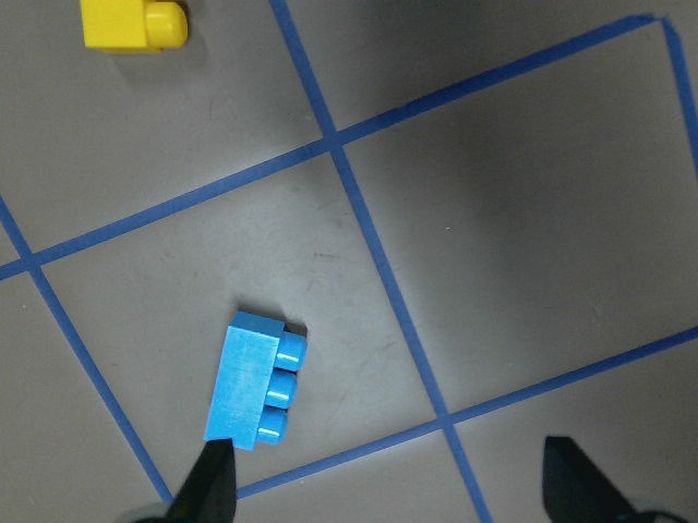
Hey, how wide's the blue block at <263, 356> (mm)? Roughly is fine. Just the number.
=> 56
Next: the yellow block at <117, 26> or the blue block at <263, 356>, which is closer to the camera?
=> yellow block
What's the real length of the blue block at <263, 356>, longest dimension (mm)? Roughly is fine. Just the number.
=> 99
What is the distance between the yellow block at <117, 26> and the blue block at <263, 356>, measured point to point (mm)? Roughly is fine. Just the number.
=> 228
